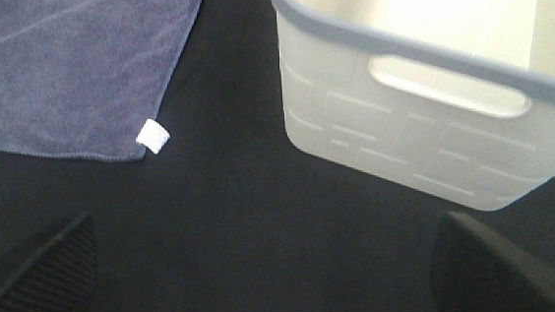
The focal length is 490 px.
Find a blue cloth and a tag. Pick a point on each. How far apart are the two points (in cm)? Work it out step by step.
Blue cloth: pixel (72, 9), depth ≈ 55.2 cm
Tag: pixel (153, 136), depth ≈ 46.7 cm
Gap across the image ≈ 17.6 cm
Depth gap = 55.2 - 46.7 = 8.5 cm
Total distance = sqrt(gap across the image^2 + depth gap^2) = sqrt(17.6^2 + 8.5^2) = 19.5 cm
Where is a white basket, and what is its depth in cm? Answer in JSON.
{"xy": [428, 14], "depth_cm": 54.6}
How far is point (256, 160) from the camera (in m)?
0.456
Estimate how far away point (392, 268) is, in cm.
40.5
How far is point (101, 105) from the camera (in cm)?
48.8
